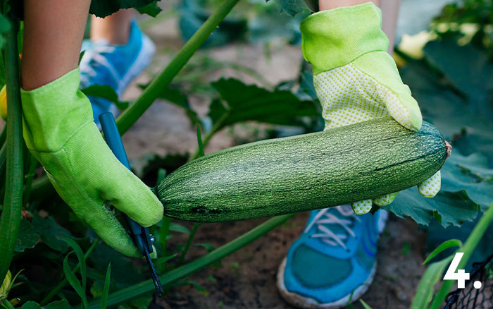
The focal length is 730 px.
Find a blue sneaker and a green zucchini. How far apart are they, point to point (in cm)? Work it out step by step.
Blue sneaker: at (114, 65), depth ≈ 126.5 cm
Green zucchini: at (302, 172), depth ≈ 75.2 cm
Offset in the image plane ≈ 33.4 cm
Depth offset = 126.5 − 75.2 = 51.3 cm
Total distance = √(offset in the image plane² + depth offset²) = √(33.4² + 51.3²) = 61.2 cm
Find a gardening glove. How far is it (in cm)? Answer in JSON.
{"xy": [84, 161], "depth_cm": 72.0}
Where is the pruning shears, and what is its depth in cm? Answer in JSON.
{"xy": [134, 227], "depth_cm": 76.1}
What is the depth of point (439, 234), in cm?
100.7
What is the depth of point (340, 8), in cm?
79.0
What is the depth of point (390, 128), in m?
0.762
